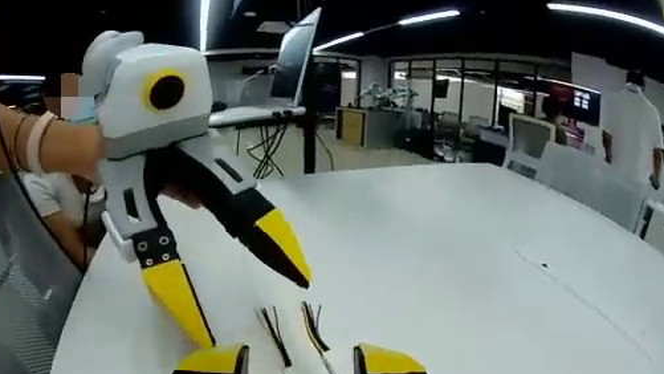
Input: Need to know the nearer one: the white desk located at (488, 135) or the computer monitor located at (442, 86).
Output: That would be the white desk.
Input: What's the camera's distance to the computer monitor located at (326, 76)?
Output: Somewhere near 5321 mm.
